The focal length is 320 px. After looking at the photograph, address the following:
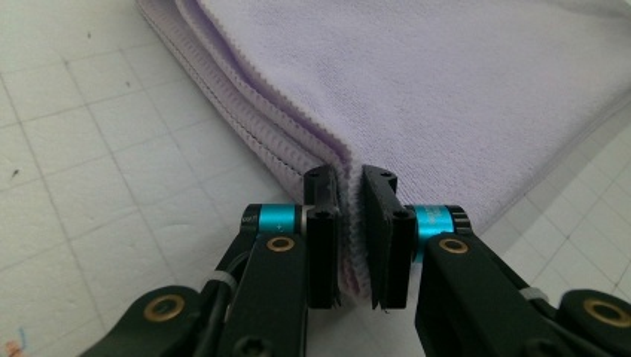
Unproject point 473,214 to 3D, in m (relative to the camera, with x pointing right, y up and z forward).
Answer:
(0.057, -0.013, 0.116)

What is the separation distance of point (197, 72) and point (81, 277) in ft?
0.246

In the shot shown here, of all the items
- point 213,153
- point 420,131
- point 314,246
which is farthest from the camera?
point 420,131

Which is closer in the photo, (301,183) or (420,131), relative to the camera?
(301,183)

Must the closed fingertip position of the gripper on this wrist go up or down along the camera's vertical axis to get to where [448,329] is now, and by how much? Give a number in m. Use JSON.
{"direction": "down", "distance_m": 0.022}

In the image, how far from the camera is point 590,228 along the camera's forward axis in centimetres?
14.5

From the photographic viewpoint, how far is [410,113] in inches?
5.90

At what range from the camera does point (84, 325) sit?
82 mm

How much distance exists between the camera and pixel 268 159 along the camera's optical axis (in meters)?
0.102

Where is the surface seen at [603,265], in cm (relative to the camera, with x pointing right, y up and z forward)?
(12.1, -3.7, 13.5)

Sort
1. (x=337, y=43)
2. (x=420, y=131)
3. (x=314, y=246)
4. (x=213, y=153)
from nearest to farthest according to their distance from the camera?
(x=314, y=246)
(x=213, y=153)
(x=420, y=131)
(x=337, y=43)

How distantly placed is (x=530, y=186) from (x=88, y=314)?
17.3cm

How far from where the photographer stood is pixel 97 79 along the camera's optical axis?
0.401 ft

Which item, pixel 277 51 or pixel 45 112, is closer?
pixel 45 112

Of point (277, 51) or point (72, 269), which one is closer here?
point (72, 269)

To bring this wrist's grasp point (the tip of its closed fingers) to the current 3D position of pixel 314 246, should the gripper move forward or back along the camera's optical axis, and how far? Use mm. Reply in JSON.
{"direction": "back", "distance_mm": 39}

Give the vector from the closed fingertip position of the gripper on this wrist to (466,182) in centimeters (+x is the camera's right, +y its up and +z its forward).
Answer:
(5.0, 0.6, 1.4)

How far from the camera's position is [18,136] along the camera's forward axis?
0.104m

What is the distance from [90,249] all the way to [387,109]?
0.403ft

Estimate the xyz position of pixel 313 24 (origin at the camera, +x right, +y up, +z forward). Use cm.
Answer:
(-0.1, 8.2, 17.1)

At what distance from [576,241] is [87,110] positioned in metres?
0.203

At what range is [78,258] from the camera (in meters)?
0.090

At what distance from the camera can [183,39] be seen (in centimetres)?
12.4

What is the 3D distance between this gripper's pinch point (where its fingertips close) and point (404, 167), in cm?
2.7

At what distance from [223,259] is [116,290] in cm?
4.1

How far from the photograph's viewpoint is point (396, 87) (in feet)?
0.531

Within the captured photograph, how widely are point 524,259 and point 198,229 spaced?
120mm
